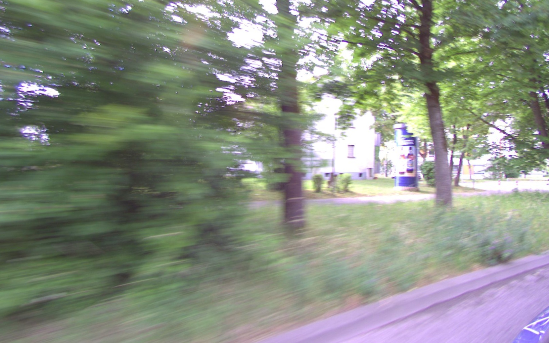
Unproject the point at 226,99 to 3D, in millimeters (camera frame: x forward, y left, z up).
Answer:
(4566, 660, 962)

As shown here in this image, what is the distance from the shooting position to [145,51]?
89.9 inches

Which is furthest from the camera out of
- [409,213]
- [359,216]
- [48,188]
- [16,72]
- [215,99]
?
[409,213]

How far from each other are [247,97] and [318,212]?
4.83m

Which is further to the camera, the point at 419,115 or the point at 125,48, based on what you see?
the point at 419,115

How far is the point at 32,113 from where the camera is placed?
2598 millimetres

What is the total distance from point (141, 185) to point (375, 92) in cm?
878

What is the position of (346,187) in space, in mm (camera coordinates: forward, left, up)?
(18384, -3936, -822)

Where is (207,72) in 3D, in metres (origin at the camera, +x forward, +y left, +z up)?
(3.02, 0.62, 0.88)

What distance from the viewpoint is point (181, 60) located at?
94.8 inches

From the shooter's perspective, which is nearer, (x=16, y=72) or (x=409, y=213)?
(x=16, y=72)

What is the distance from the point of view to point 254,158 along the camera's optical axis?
4.05m

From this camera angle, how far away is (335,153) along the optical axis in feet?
95.3

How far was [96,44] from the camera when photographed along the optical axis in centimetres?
225

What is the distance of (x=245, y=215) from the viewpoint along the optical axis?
7600 millimetres

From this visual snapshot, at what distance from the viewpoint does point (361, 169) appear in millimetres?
31057

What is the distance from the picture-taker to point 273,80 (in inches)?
133

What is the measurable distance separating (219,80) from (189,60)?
1.08 metres

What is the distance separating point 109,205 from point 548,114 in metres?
19.5

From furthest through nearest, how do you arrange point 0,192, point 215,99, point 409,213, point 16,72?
point 409,213
point 215,99
point 0,192
point 16,72

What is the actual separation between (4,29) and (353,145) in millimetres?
29640

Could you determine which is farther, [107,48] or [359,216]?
[359,216]

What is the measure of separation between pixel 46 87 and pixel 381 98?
10.0 meters
